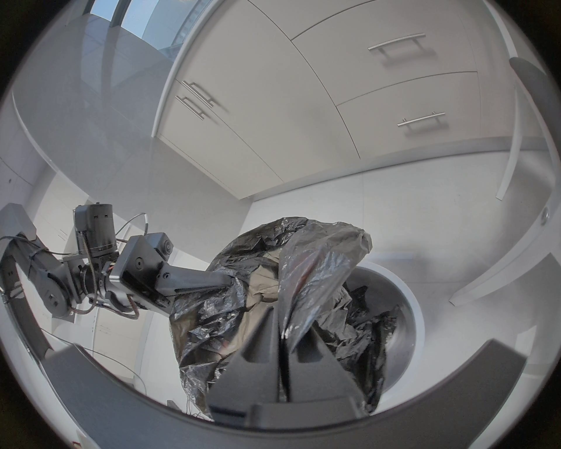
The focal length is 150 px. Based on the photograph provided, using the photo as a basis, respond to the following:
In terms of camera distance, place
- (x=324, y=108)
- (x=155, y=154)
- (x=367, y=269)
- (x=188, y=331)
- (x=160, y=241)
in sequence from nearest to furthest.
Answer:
(x=188, y=331)
(x=160, y=241)
(x=367, y=269)
(x=324, y=108)
(x=155, y=154)

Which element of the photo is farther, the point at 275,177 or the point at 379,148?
the point at 275,177

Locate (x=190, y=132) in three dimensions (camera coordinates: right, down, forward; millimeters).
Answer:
(-421, -430, 570)

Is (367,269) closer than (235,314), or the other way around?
(235,314)

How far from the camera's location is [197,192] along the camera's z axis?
80.9 centimetres

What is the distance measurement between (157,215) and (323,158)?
827 millimetres

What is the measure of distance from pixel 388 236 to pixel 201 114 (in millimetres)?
813

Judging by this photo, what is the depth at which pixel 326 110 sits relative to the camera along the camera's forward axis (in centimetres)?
38.0

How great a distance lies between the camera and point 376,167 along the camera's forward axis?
55.7cm

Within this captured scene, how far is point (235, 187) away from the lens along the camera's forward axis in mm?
896

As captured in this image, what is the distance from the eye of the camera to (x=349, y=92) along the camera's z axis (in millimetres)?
310

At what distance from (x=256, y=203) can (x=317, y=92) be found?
81.5cm

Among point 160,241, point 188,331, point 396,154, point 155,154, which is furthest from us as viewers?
point 155,154

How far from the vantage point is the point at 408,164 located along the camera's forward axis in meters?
0.466

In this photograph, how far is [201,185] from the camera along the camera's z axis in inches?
32.60

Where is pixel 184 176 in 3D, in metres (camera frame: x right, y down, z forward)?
(-0.549, -0.277, 0.749)

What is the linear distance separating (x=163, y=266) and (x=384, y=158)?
0.722 meters

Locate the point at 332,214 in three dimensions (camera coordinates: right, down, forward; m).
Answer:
(0.215, -0.042, 0.603)

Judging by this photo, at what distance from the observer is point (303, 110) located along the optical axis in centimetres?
40.2

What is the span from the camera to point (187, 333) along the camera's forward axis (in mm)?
107

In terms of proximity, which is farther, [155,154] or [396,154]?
[155,154]

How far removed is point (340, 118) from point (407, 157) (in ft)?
1.069

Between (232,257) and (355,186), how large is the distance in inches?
23.93
